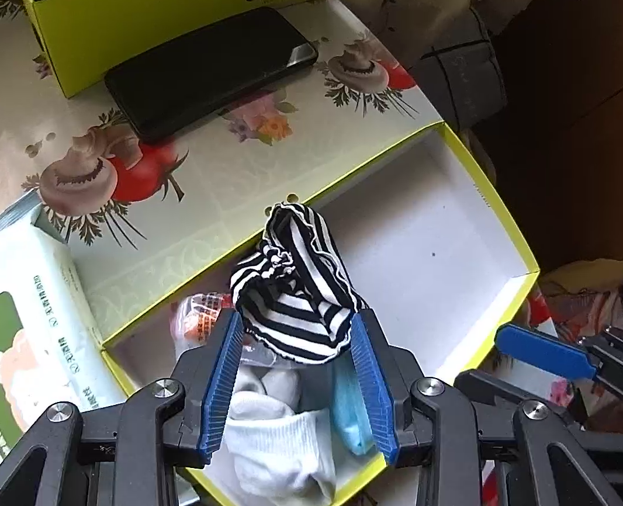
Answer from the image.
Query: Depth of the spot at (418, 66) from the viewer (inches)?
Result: 20.3 in
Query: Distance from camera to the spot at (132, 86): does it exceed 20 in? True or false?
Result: false
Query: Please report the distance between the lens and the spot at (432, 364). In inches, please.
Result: 9.5 in
